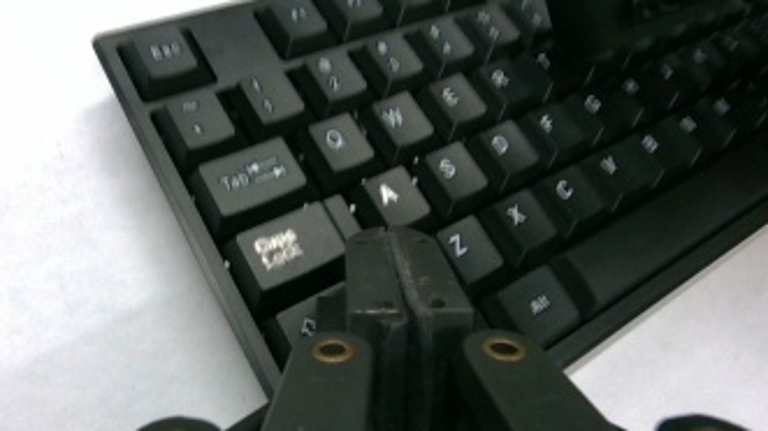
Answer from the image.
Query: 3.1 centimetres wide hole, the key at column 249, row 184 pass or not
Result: Yes
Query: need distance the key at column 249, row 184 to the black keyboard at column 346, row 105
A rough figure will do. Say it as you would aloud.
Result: Four centimetres
